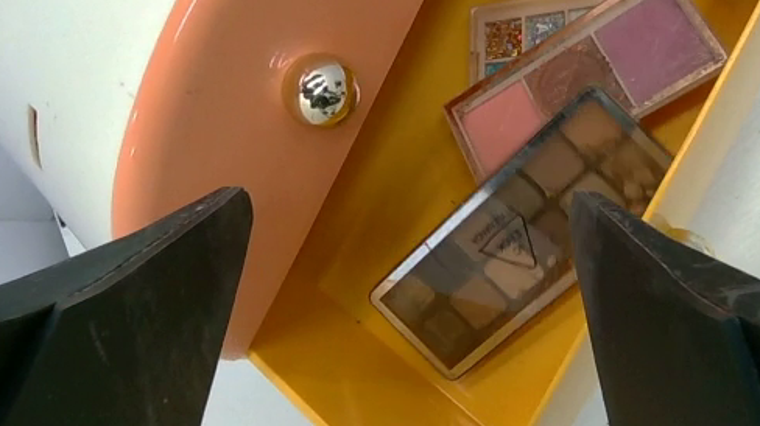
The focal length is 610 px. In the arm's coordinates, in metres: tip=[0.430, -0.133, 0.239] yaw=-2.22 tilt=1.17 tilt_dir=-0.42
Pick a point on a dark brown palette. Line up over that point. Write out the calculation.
Dark brown palette: pixel (527, 224)
Where the gripper would land: (540, 233)
Error right in the image ~ -0.004 m
Error up in the image ~ 0.003 m
Image right, in the arm's axes = (cos(yaw), sin(yaw)) = (cos(-2.22), sin(-2.22)) = (-0.605, -0.797)
Image up, in the arm's axes = (-sin(yaw), cos(yaw)) = (0.797, -0.605)
Move = error right * image right + error up * image up = -0.004 * (-0.605, -0.797) + 0.003 * (0.797, -0.605) = (0.005, 0.001) m
Goal = tip + move = (0.430, -0.133) + (0.005, 0.001) = (0.435, -0.132) m
Distance to move = sqrt(0.005**2 + 0.001**2) = 0.005 m
Lined up before the move (within 0.02 m)? 0.005 < 0.02, so yes
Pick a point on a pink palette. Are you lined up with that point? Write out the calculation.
Pink palette: pixel (589, 69)
Where the gripper would land: (540, 233)
Error right in the image ~ 0.023 m
Error up in the image ~ 0.063 m
Image right, in the arm's axes = (cos(yaw), sin(yaw)) = (cos(-2.22), sin(-2.22)) = (-0.605, -0.797)
Image up, in the arm's axes = (-sin(yaw), cos(yaw)) = (0.797, -0.605)
Move = error right * image right + error up * image up = 0.023 * (-0.605, -0.797) + 0.063 * (0.797, -0.605) = (0.036, -0.056) m
Goal = tip + move = (0.430, -0.133) + (0.036, -0.056) = (0.466, -0.189) m
Distance to move = sqrt(0.036**2 + (-0.056)**2) = 0.067 m
Lined up (within 0.02 m)? 0.067 >= 0.02, so no
